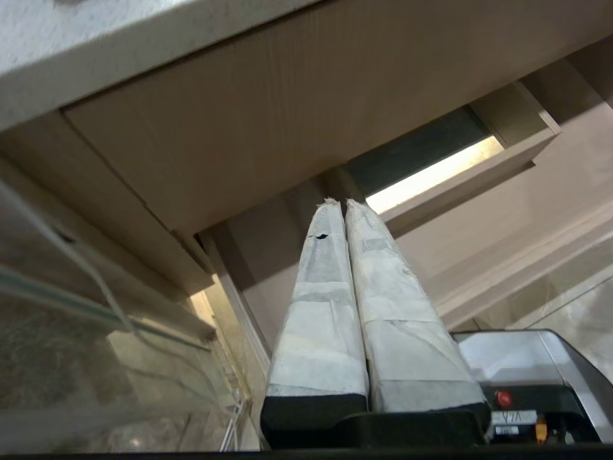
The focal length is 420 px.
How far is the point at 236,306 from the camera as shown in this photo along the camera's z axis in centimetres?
65.3

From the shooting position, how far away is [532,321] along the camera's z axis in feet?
3.374

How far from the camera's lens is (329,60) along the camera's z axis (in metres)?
0.414

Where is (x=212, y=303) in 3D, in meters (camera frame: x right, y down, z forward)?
(-0.236, 0.187, 1.039)

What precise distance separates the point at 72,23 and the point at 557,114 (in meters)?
0.997

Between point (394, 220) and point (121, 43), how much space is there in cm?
53.9

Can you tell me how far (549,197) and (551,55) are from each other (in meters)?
0.292

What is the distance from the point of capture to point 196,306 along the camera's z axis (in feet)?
2.760

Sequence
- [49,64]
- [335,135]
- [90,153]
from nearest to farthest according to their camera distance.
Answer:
[49,64]
[90,153]
[335,135]

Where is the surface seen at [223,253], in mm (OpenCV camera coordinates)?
(-162, 48, 810)

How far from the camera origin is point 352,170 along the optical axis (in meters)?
0.915

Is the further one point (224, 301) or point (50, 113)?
point (224, 301)

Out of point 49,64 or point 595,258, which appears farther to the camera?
point 595,258

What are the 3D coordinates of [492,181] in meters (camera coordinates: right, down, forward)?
(0.381, -0.099, 0.849)

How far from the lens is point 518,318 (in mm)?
1031

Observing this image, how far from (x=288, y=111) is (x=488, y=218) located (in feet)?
1.826

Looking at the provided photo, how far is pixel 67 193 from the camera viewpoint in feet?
1.299

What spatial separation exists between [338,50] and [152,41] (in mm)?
191

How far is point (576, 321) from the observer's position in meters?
1.030

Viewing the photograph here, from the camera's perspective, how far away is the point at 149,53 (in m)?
0.286

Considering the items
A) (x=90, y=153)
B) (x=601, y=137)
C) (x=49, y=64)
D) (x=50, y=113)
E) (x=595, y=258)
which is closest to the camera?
(x=49, y=64)

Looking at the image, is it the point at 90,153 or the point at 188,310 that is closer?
the point at 90,153

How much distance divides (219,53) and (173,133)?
97mm
